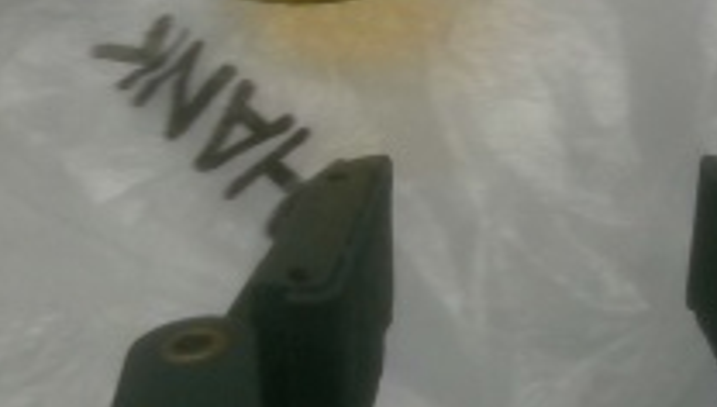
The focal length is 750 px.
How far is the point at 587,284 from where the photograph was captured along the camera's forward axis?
0.179 metres

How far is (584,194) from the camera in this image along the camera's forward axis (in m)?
0.186

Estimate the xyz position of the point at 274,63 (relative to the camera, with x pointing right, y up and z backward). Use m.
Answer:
(-0.024, 0.042, -0.231)

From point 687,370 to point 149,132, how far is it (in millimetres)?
163

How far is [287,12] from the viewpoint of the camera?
0.235m

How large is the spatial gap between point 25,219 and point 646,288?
0.558ft

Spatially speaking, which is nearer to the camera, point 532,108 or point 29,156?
point 532,108

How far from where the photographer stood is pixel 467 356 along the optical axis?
0.589ft

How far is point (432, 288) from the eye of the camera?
0.188 metres

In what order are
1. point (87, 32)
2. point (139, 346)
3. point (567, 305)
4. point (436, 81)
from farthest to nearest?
point (87, 32)
point (436, 81)
point (567, 305)
point (139, 346)

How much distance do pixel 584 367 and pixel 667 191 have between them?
0.049 meters

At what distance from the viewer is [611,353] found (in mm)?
174

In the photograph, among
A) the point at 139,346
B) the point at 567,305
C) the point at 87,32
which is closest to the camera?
the point at 139,346

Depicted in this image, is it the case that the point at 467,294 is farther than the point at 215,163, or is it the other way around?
the point at 215,163

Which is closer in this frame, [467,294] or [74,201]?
[467,294]

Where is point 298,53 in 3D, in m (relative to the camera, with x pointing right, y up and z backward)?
(-0.017, 0.045, -0.229)

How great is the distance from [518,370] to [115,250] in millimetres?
111

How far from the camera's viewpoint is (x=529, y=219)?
188 millimetres

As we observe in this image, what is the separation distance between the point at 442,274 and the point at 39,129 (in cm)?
13.6

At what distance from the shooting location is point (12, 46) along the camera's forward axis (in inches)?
10.54

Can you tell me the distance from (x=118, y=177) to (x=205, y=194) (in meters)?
0.028

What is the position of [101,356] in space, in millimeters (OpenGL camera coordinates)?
(-61, -37, -197)

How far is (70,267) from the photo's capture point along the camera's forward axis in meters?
0.213
